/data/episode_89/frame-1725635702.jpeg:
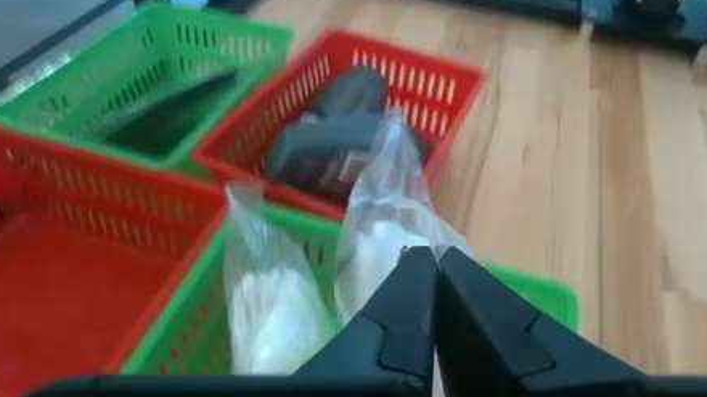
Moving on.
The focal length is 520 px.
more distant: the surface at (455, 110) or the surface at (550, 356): The surface at (455, 110).
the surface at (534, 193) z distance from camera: 33 cm.
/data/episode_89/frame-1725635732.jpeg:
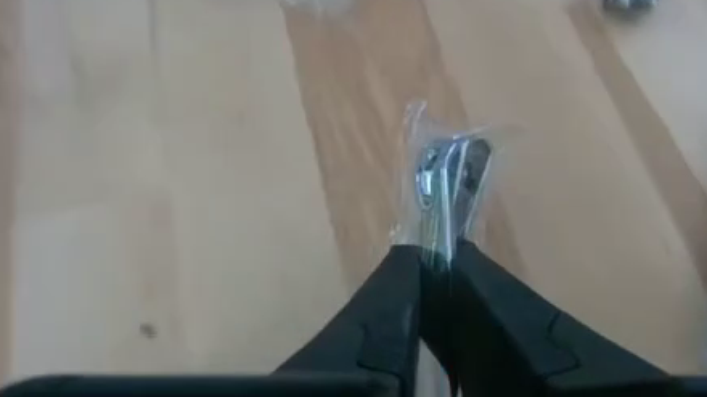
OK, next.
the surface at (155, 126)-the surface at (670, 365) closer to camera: The surface at (670, 365).
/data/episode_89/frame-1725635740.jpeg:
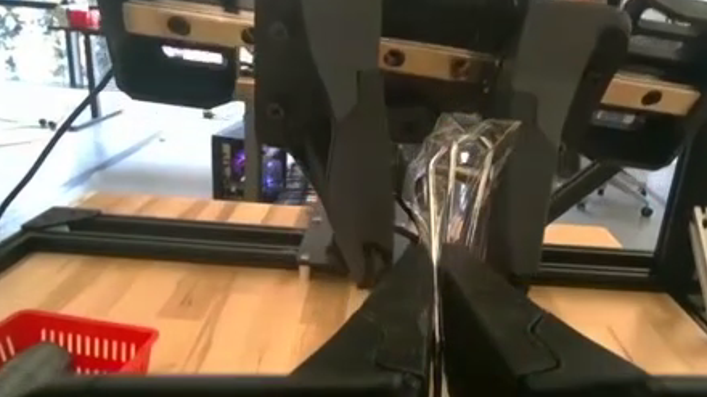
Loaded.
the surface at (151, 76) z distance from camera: 16 cm.
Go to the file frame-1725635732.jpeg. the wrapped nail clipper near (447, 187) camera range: 11 cm.
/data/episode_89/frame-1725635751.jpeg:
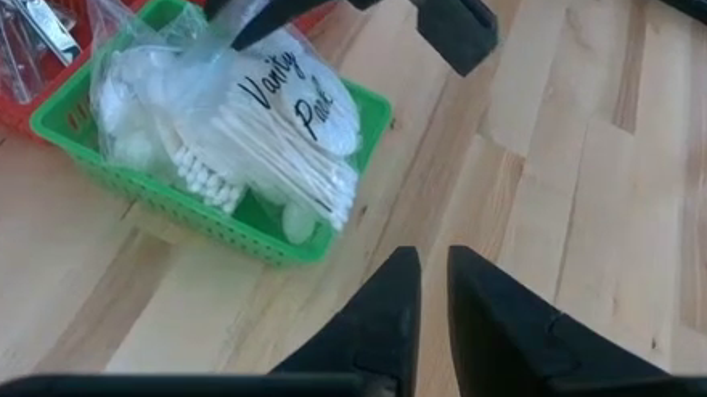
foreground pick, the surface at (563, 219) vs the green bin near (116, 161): The green bin near (116, 161).
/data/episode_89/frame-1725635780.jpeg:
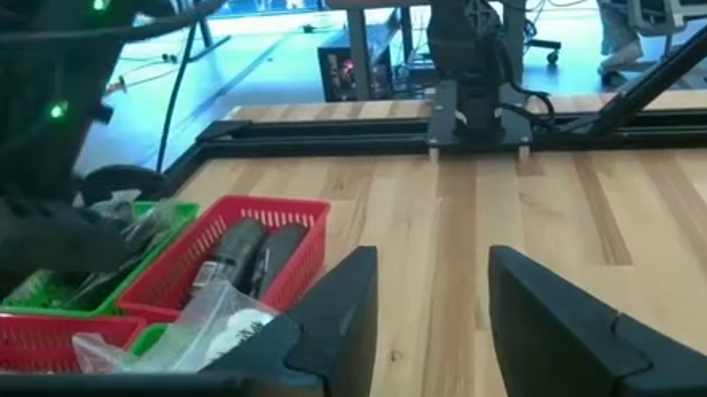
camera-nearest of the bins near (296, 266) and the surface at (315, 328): The surface at (315, 328).
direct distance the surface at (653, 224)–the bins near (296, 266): 33 cm.
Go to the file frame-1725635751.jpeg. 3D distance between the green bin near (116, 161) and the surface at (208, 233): 7 cm.
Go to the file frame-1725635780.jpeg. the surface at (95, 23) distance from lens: 27 cm.
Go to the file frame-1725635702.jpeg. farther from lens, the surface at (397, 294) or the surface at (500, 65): The surface at (500, 65).
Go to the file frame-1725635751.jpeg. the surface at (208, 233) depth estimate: 29 cm.
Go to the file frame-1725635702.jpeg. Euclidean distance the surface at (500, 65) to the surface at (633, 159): 14 cm.
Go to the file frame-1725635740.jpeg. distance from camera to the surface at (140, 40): 15 cm.
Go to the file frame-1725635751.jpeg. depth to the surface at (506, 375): 7 cm.
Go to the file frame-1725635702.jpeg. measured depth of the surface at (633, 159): 35 cm.
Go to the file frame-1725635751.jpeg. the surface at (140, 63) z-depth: 26 cm.
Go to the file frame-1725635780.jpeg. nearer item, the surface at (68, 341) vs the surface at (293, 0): The surface at (68, 341).
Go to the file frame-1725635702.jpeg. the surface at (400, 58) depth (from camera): 34 cm.
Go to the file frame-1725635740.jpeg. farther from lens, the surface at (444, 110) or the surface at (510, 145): The surface at (444, 110).
